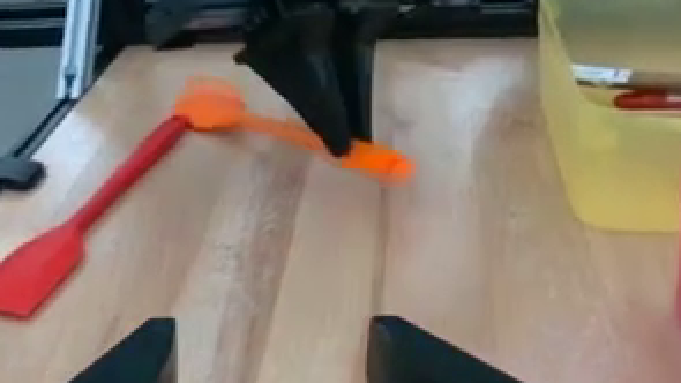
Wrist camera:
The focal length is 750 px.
Question: does the camera sit more than 80 centimeters from the spot at (469, 125)
Answer: No.

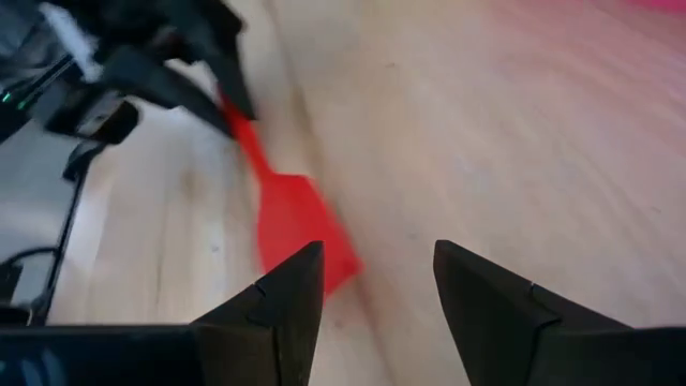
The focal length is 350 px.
Question: does the camera sit more than 10 centimeters from the spot at (427, 64)
Answer: Yes.

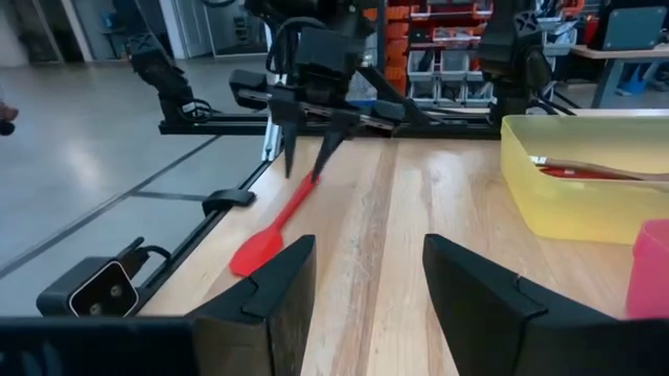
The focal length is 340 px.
Question: does the camera sit more than 120 centimeters from the spot at (84, 161)
Answer: Yes.

